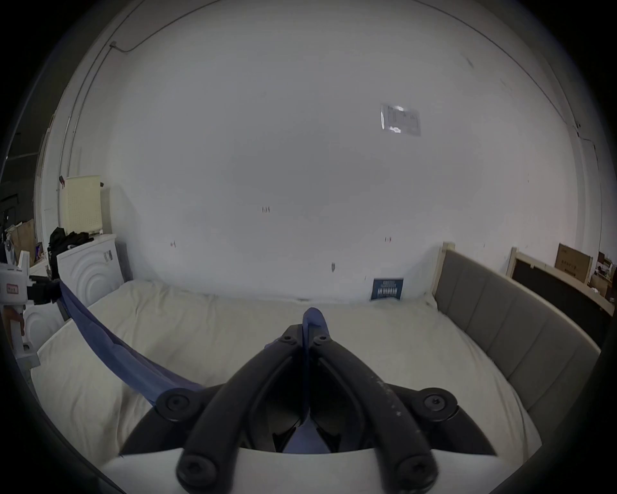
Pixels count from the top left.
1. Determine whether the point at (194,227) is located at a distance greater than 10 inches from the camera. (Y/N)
Y
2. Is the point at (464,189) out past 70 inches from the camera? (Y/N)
N
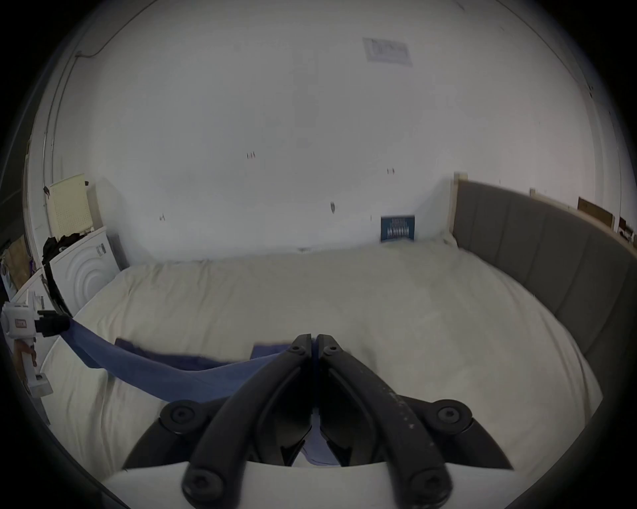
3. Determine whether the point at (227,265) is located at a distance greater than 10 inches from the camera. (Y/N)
Y
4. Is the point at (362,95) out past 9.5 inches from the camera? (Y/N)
Y
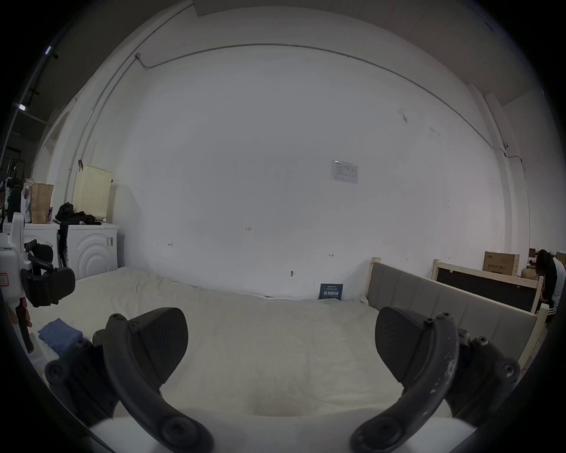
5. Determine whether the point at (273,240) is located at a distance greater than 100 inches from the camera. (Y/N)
N
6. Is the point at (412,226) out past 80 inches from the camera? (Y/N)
N
